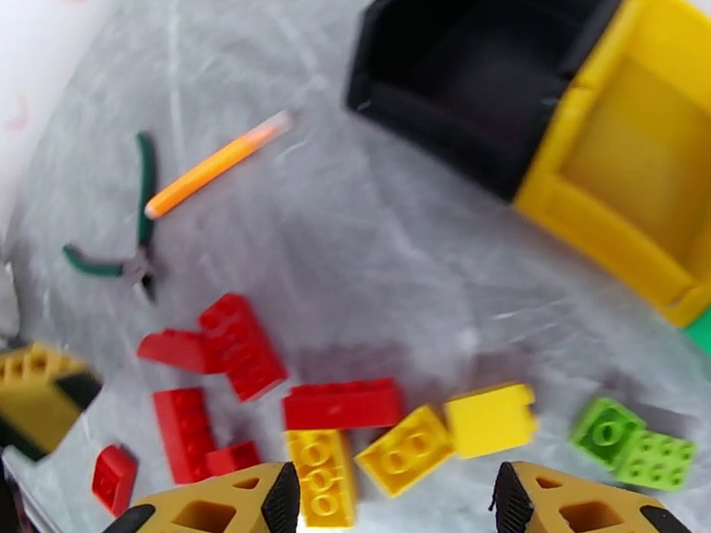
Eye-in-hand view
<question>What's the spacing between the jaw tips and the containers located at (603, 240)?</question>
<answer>16 cm</answer>
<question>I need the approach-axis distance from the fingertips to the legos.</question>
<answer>10 cm</answer>
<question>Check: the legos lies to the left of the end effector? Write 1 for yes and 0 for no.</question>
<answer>1</answer>
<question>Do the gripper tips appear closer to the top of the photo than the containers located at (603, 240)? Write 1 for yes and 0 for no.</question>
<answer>0</answer>
